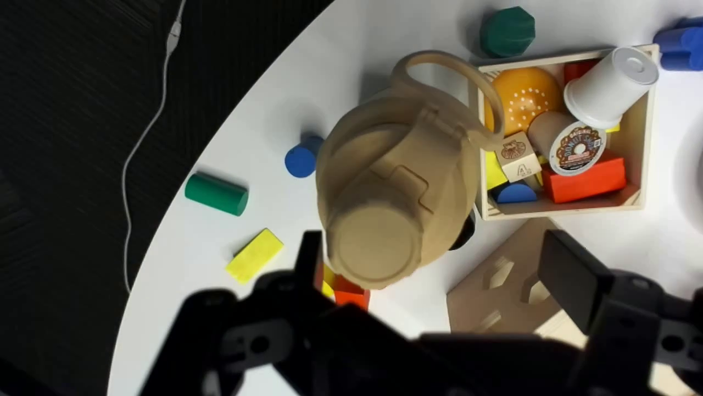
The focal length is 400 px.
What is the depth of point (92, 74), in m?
1.223
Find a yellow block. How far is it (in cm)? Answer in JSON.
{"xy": [264, 246], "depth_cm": 45.7}
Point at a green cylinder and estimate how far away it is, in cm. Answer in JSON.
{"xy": [211, 191], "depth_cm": 42.7}
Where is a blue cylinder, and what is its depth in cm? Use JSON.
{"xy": [301, 157], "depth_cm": 36.2}
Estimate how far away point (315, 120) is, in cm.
41.0
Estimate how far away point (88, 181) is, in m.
1.344
